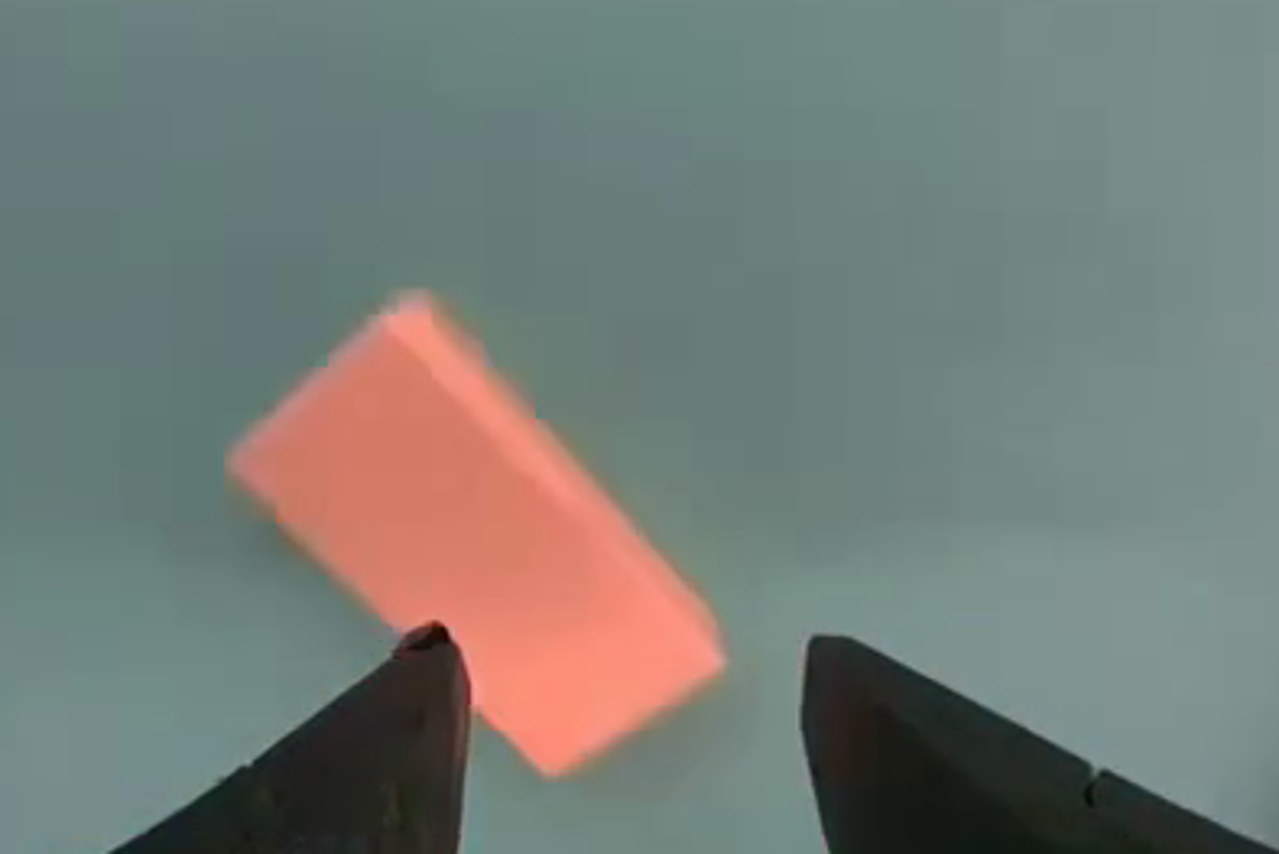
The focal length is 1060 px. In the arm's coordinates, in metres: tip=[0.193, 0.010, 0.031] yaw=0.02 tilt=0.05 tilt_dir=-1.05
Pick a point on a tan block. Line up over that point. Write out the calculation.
Tan block: pixel (475, 534)
Spot straight below the gripper: (617, 552)
Offset right in the image ≈ -0.019 m
Offset up in the image ≈ 0.001 m
Image right, in the arm's axes = (cos(yaw), sin(yaw)) = (cos(0.02), sin(0.02)) = (1.000, 0.020)
Image up, in the arm's axes = (-sin(yaw), cos(yaw)) = (-0.020, 1.000)
Move = offset right × image right + offset up × image up = -0.019 × (1.000, 0.020) + 0.001 × (-0.020, 1.000) = (-0.019, 0.001) m
Goal = tip + move = (0.193, 0.010) + (-0.019, 0.001) = (0.174, 0.011) m
Distance to move = √((-0.019)² + 0.001²) = 0.019 m
Lined up already (within 0.02 m)? 0.019 < 0.02, so yes
